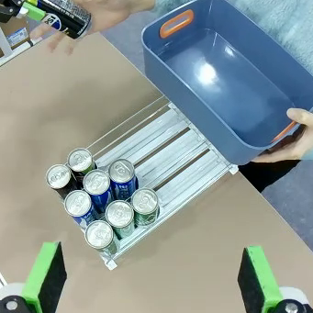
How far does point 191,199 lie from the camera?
75.0 centimetres

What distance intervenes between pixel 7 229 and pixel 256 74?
64.9cm

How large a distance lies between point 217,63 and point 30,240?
560mm

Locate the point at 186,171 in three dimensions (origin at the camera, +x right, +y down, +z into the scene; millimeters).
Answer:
(71, 35, 776)

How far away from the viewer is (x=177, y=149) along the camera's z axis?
797mm

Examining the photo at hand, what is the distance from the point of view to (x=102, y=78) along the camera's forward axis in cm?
88.9

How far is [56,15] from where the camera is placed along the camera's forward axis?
0.45 m

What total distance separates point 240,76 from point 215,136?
15.8 centimetres

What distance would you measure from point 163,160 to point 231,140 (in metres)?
0.32

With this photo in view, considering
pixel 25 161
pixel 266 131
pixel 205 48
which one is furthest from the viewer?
pixel 25 161

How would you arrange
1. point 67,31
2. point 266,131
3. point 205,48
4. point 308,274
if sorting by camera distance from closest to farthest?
point 67,31, point 266,131, point 205,48, point 308,274

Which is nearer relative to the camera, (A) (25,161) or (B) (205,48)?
(B) (205,48)

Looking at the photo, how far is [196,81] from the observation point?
23.91 inches

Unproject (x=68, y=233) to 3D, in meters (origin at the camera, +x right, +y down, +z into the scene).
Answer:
(-0.199, 0.175, 0.715)

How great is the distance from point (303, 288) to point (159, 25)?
0.64m

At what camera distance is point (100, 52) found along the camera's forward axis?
927 millimetres

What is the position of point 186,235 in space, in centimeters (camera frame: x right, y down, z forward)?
(6.8, 17.5, 71.8)

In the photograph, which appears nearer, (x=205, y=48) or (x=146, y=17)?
(x=205, y=48)

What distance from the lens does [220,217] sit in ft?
2.42

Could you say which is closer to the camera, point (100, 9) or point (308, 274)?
point (100, 9)

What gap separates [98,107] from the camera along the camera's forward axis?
2.787 ft

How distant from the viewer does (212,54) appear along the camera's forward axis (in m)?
0.63

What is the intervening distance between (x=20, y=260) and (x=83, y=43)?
64.1 cm
